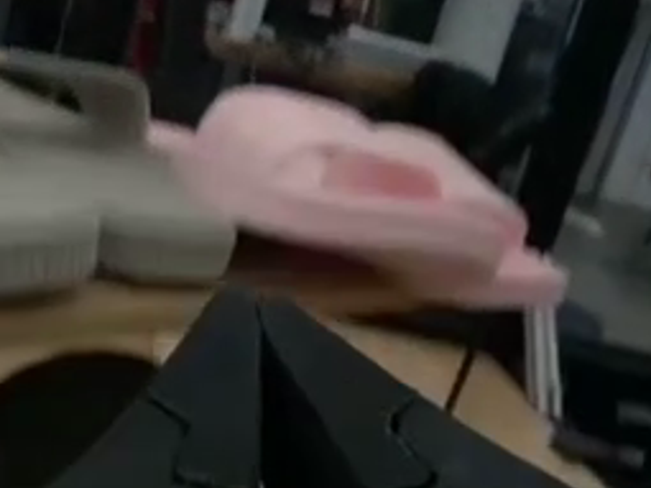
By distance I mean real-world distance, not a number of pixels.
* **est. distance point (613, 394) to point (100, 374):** 26.6 inches
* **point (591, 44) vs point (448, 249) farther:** point (591, 44)
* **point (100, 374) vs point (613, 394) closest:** point (100, 374)
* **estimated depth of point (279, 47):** 99.3 inches
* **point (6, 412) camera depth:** 12.9 inches
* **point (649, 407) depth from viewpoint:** 35.5 inches
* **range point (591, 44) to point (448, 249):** 19.8 inches
